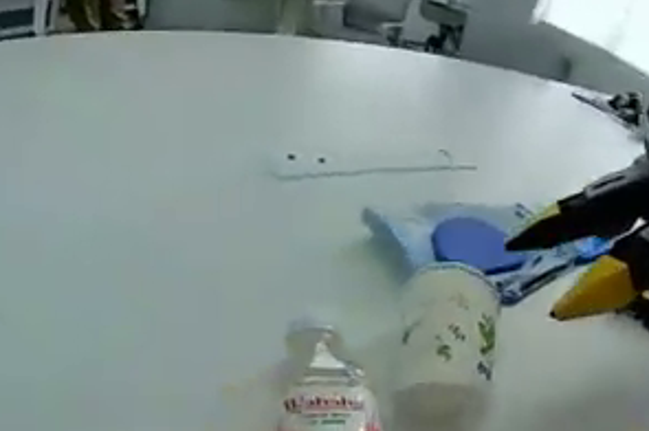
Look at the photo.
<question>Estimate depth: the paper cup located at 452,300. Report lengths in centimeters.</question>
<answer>26.7 cm</answer>
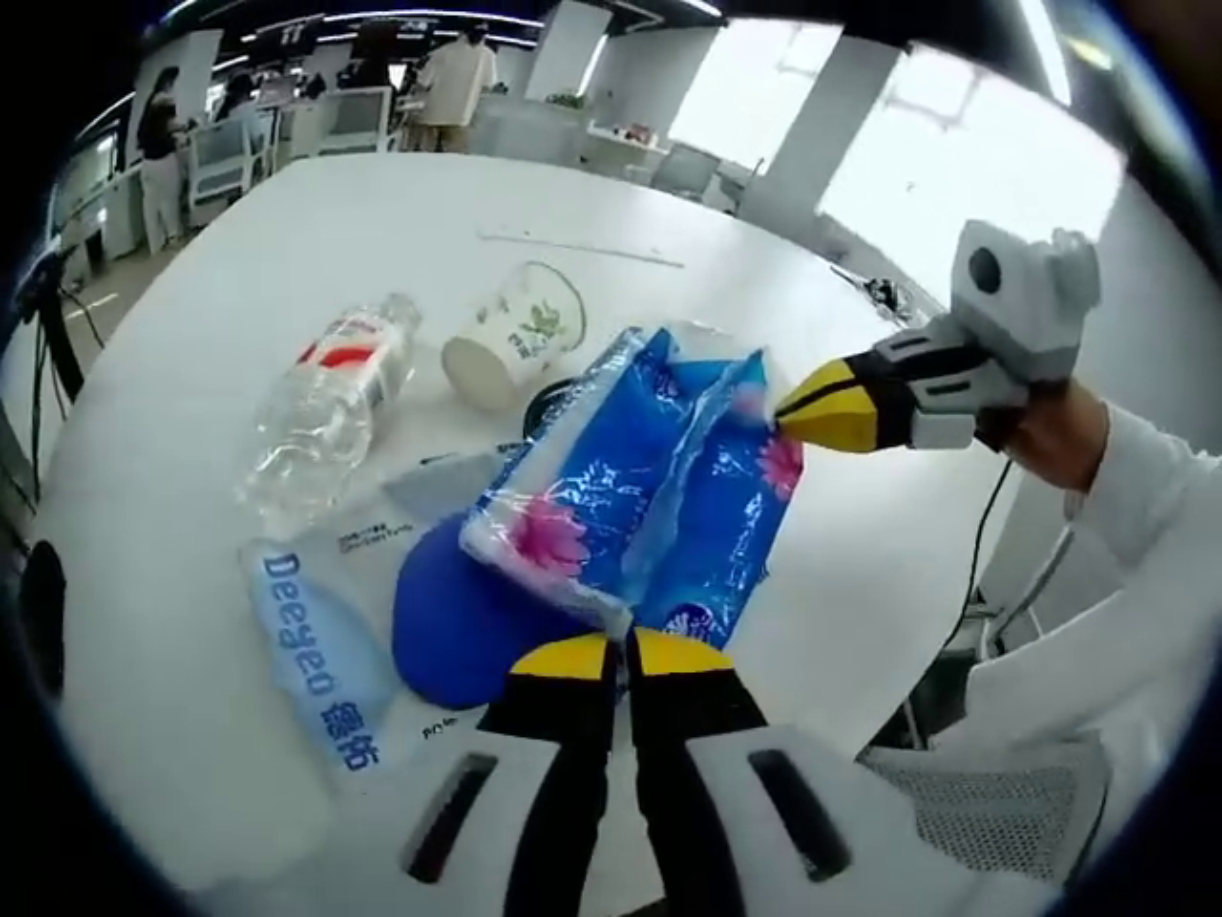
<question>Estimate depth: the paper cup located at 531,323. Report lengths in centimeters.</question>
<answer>21.9 cm</answer>
